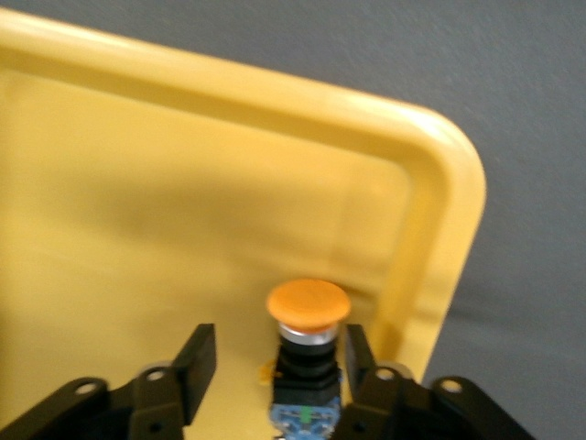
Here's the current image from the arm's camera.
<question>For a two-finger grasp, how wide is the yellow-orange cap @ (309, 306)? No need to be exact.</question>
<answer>4 cm.</answer>
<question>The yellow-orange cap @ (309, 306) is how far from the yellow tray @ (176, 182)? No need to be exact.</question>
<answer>9 cm.</answer>
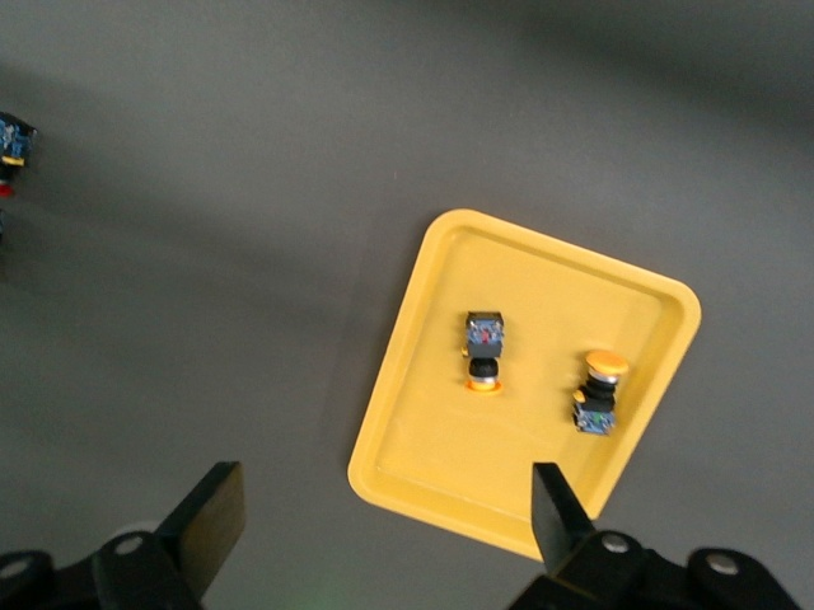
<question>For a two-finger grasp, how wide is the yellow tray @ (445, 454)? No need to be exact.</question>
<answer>26 cm.</answer>
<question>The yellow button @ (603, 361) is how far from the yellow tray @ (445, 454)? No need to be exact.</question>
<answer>20 cm.</answer>
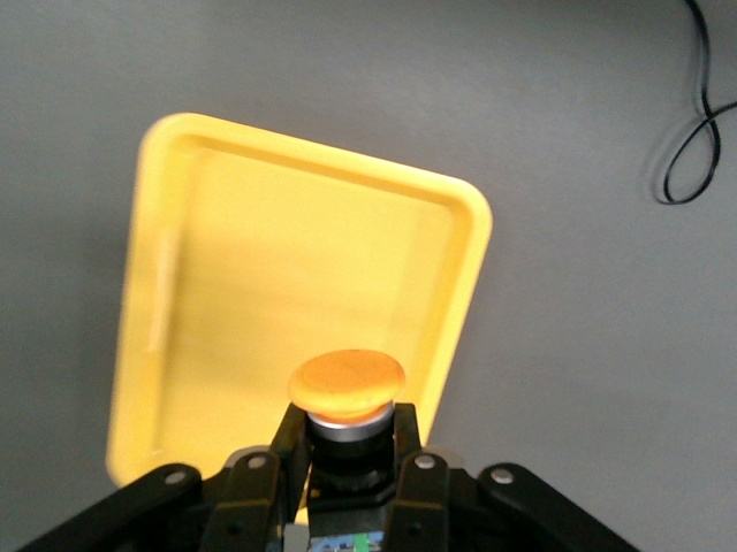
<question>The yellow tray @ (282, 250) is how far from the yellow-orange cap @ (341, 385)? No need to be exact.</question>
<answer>24 cm.</answer>
